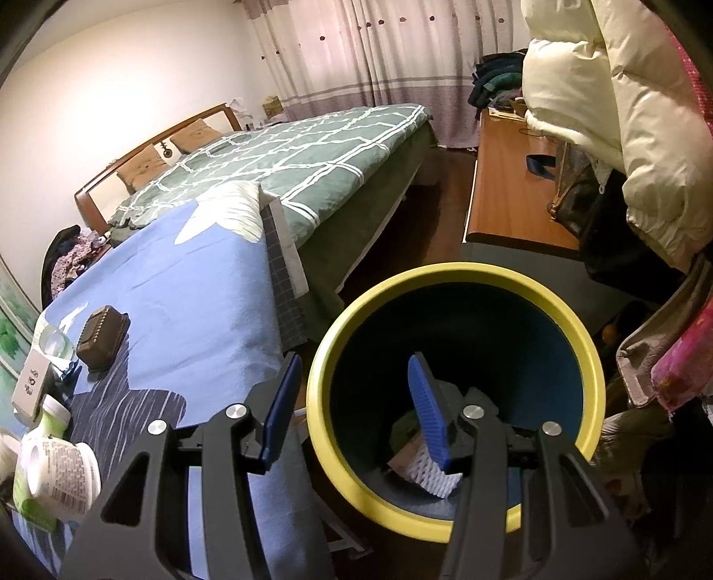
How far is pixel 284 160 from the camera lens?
3.718 feet

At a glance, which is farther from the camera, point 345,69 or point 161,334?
point 345,69

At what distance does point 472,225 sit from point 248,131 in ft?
8.80

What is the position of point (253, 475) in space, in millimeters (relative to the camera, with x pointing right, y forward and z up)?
(-53, 114, -97)

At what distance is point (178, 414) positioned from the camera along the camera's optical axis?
0.466 feet

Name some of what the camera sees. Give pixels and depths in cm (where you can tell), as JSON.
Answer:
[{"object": "dark brown box", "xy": [100, 337]}, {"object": "yellow-rimmed bin", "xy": [445, 531]}, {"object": "green checked quilt", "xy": [311, 156], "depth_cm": 105.4}, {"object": "wooden desk", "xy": [503, 188], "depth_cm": 59.5}]

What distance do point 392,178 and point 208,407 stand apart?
50.02 inches

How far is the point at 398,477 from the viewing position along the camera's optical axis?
29.1cm

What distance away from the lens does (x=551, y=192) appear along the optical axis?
544mm

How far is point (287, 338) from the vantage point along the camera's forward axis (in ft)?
2.09

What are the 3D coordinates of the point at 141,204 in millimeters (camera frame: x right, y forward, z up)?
(-1552, 1480, 640)

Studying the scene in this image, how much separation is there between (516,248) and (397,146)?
97.1 cm

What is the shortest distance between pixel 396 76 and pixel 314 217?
8.052 ft

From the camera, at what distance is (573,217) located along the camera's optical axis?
1.326 feet

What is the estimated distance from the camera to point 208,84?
80.96 inches

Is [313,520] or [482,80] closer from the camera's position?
[313,520]

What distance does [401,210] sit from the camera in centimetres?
180.5

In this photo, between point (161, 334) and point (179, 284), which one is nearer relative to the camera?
point (161, 334)
